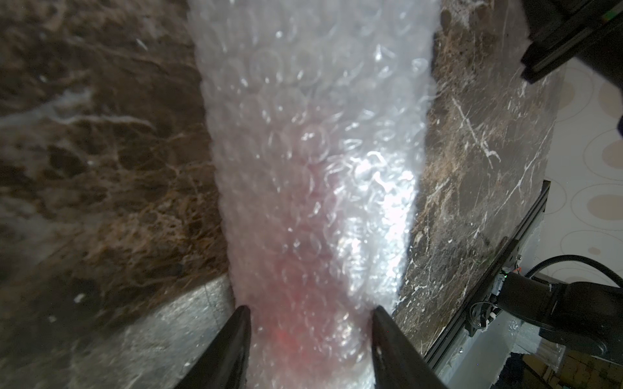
### Distance from the end of the fingers to the bubble wrap sheet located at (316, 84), please.
0.087 metres.

